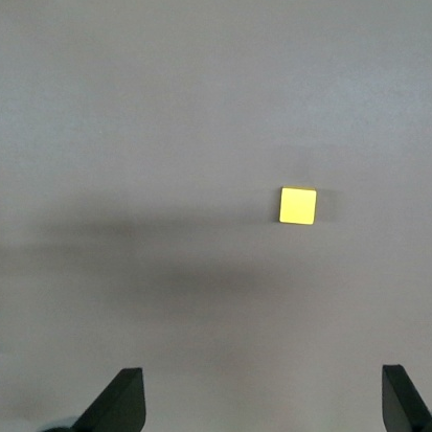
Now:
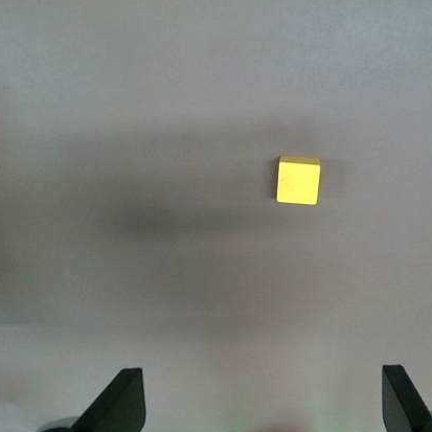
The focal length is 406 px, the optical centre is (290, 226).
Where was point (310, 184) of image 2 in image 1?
[308, 206]
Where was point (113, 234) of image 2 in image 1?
[136, 254]
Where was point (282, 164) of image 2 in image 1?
[284, 191]
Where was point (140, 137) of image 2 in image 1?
[166, 170]
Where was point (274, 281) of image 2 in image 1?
[276, 297]
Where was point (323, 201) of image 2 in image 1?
[319, 224]
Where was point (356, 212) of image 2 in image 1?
[347, 234]
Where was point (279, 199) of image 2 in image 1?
[281, 219]
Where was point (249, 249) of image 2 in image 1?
[255, 267]
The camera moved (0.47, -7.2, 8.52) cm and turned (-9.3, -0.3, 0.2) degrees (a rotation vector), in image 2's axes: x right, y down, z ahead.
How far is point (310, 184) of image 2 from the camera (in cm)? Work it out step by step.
In image 1: (308, 206)
Lens distortion: small
Without the rotation = (308, 206) rotated by (9.3, 0.3, -0.2) degrees = (310, 139)
Shift in y = 139 - 184 = -45 px
Pixels from centre = 139 - 226 = -87 px
Depth = (focal length × move down - pixels from centre × move ahead) / shift = (406 × (-7.2) - (-87) × 8.52) / (-45) = (-2923.2 - (-741.24)) / (-45) = -2181.96 / (-45) = 48.5 cm
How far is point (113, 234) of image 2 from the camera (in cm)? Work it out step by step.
In image 1: (136, 254)
Lens distortion: small
Without the rotation = (136, 254) rotated by (9.3, 0.3, -0.2) degrees = (138, 188)
Shift in y = 188 - 234 = -46 px
Pixels from centre = 188 - 226 = -38 px
Depth = (focal length × move down - pixels from centre × move ahead) / shift = (406 × (-7.2) - (-38) × 8.52) / (-46) = (-2923.2 - (-323.76)) / (-46) = -2599.44 / (-46) = 56.5 cm
